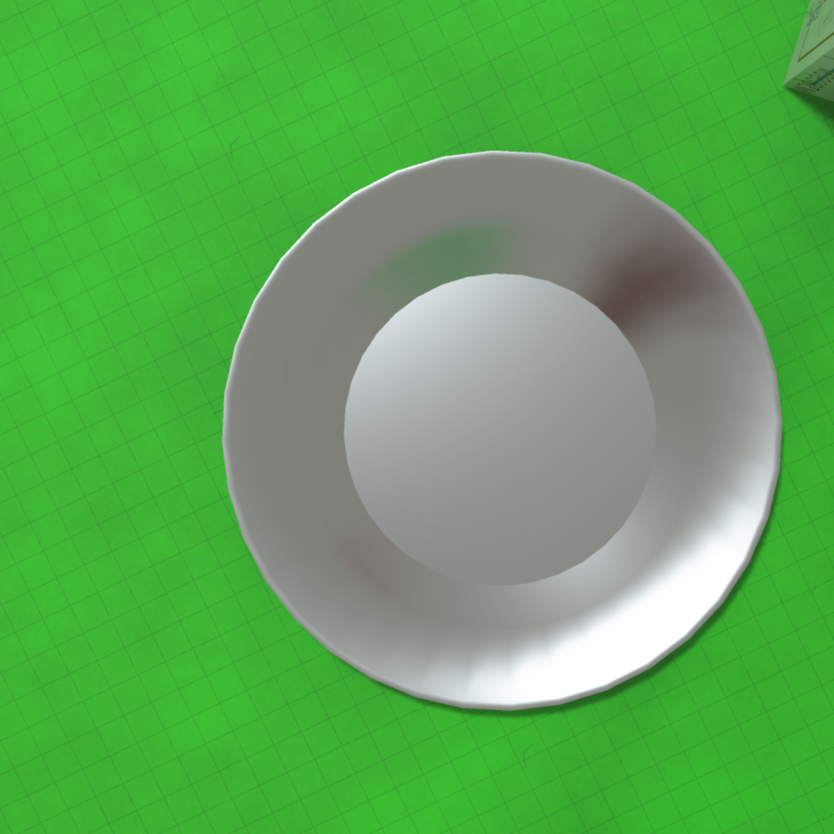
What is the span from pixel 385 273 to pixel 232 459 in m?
0.092

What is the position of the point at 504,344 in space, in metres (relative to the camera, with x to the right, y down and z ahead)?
(0.034, -0.028, 0.743)

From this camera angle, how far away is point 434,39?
2.440ft

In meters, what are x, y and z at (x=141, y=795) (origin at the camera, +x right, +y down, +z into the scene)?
(-0.108, 0.148, 0.753)

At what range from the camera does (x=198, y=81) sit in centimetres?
74.4

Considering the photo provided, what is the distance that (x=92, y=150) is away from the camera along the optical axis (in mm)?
745

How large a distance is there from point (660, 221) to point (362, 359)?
12.5 centimetres

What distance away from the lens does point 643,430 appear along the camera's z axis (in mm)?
744

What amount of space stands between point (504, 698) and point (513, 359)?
0.130m

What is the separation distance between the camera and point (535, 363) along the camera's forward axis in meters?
0.743

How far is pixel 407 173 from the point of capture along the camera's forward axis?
0.723m

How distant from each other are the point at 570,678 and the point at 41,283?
255 millimetres

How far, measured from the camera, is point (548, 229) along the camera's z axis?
2.410ft

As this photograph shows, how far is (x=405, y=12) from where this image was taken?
29.27 inches
